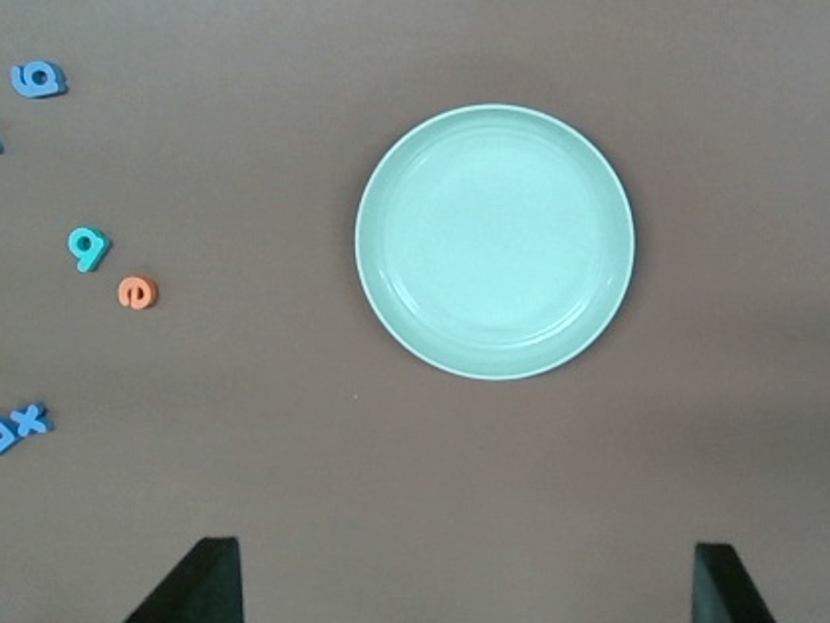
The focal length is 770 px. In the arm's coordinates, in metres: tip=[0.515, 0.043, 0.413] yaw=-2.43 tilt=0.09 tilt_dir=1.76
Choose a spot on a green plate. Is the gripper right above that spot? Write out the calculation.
Green plate: at (495, 239)
Going straight down, the gripper lands at: (530, 253)
Offset right in the picture ≈ -0.026 m
Offset up in the picture ≈ 0.012 m
Picture right, in the arm's axes = (cos(yaw), sin(yaw)) = (cos(-2.43), sin(-2.43)) = (-0.757, -0.653)
Picture up, in the arm's axes = (-sin(yaw), cos(yaw)) = (0.653, -0.757)
Move = offset right * picture right + offset up * picture up = -0.026 * (-0.757, -0.653) + 0.012 * (0.653, -0.757) = (0.028, 0.008) m
Goal = tip + move = (0.515, 0.043) + (0.028, 0.008) = (0.543, 0.051) m
Length of the move = sqrt(0.028^2 + 0.008^2) = 0.029 m
Lined up (within 0.02 m)? 0.029 >= 0.02, so no
